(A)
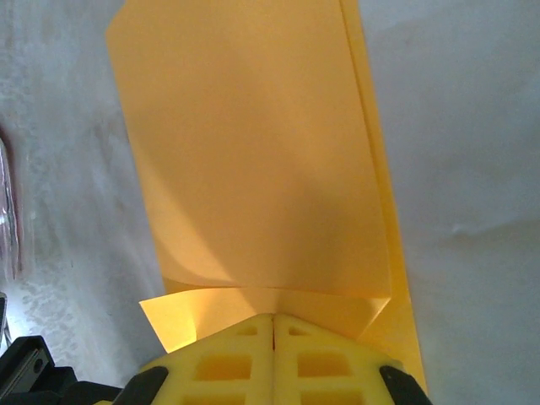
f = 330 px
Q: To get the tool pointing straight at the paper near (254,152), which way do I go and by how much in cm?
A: 0.5 cm to the left, 4.7 cm up.
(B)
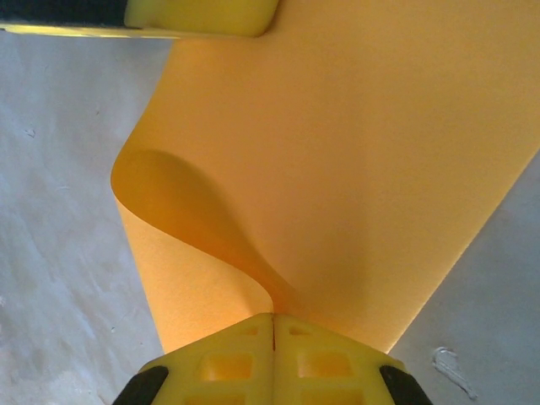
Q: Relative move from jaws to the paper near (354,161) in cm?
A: 2.0 cm to the right, 4.7 cm up, 0.8 cm forward.
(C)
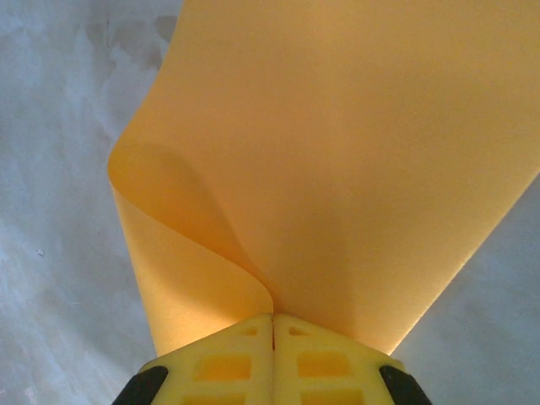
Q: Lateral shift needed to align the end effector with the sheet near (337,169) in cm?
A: 1.6 cm to the right.
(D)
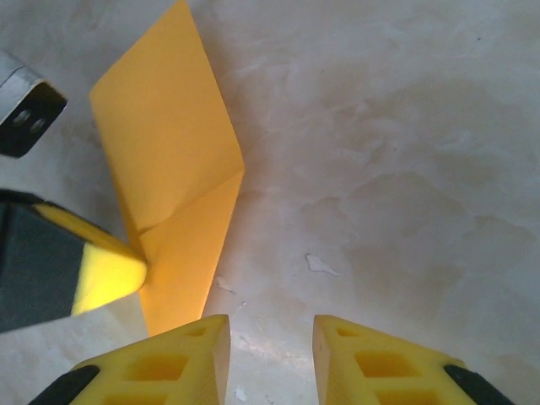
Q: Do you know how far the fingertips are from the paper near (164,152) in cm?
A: 12.4 cm.
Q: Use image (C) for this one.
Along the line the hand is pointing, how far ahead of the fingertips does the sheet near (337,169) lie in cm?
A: 0.7 cm.
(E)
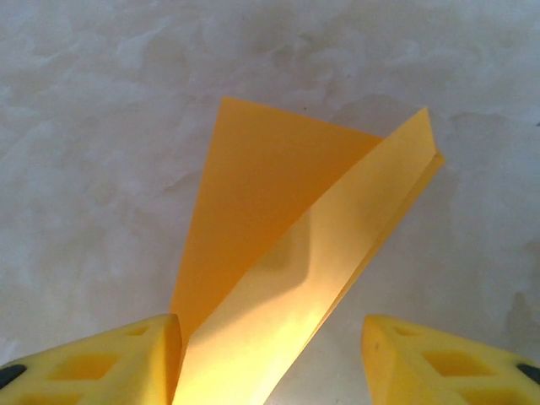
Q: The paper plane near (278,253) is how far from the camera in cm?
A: 10.3 cm.
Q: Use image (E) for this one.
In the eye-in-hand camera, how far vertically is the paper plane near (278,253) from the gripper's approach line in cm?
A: 1.4 cm up.
